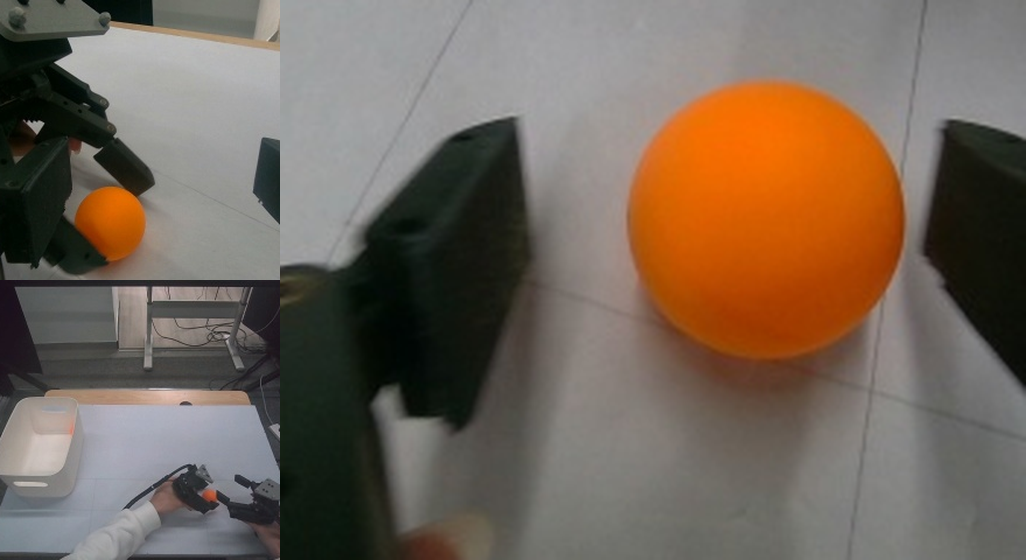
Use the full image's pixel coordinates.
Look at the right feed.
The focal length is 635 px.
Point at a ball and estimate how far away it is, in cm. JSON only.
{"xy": [768, 220], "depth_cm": 7.8}
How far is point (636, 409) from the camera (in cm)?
10.1
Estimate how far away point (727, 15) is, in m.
0.136
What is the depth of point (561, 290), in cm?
10.6
